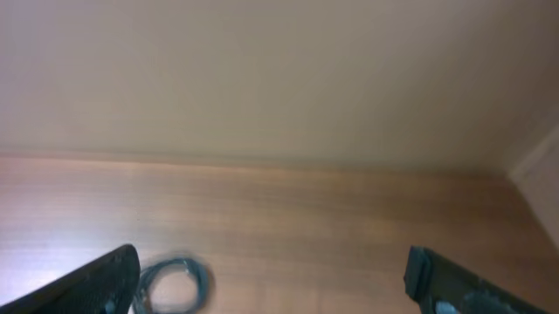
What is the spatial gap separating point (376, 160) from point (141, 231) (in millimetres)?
559

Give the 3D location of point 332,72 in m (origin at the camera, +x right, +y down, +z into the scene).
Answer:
(0.105, -0.158, 0.534)

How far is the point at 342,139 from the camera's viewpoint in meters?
0.655

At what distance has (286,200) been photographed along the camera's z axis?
2.099 feet

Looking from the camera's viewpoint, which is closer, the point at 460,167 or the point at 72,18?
the point at 72,18

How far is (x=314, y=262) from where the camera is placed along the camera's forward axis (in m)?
0.543

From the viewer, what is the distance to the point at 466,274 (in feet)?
0.236

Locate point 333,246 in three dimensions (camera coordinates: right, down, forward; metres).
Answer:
(0.113, 0.180, 0.565)

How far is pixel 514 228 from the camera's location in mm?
596

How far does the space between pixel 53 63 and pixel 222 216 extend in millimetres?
447

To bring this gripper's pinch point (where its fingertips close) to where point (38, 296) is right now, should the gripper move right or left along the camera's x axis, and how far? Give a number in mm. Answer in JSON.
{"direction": "left", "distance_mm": 50}

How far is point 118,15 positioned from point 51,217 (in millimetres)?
448

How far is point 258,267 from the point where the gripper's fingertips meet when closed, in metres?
0.476

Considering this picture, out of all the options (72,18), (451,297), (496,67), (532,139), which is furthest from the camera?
(532,139)

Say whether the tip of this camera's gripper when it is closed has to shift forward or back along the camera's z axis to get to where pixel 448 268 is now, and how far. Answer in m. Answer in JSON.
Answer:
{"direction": "back", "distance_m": 0.018}

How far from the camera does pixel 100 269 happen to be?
74 millimetres

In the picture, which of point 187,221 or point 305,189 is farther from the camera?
point 305,189

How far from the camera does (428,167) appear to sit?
70.4 cm

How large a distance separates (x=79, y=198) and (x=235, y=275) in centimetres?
40.9

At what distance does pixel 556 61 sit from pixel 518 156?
0.247 m

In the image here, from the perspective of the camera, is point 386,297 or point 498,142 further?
point 498,142

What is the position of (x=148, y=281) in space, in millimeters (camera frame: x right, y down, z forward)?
(-235, 229, 514)

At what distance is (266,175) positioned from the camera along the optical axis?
68.8 centimetres

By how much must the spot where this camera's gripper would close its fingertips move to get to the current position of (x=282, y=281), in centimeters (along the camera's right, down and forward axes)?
(1.1, 19.5, 42.3)

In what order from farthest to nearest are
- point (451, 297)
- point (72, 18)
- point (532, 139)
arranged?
point (532, 139) > point (72, 18) > point (451, 297)

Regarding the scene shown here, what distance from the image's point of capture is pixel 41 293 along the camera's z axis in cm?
6.1

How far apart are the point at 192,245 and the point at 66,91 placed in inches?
16.45
